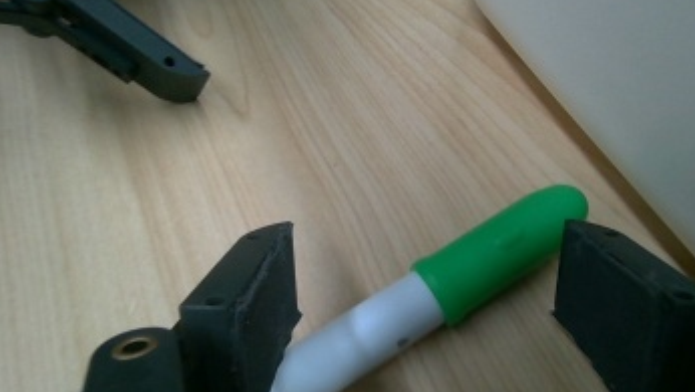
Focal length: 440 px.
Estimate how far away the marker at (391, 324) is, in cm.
10.3
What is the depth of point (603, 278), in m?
0.076
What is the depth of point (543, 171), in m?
0.129
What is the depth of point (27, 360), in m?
0.116
